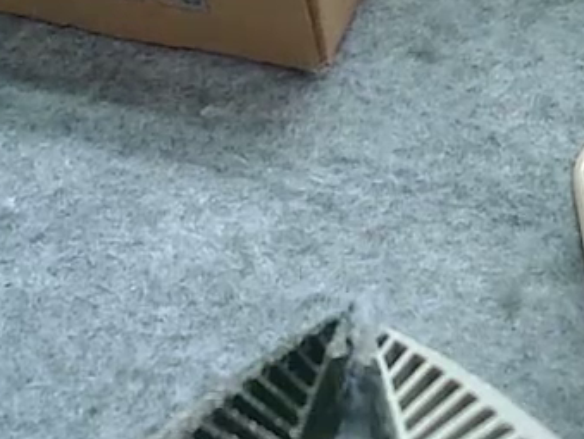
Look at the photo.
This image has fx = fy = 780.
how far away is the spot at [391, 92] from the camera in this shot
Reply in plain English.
It's 233 millimeters away.

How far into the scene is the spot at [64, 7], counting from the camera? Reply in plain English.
It's roughly 261 millimeters from the lens.

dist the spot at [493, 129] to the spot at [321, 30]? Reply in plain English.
Approximately 57 millimeters.

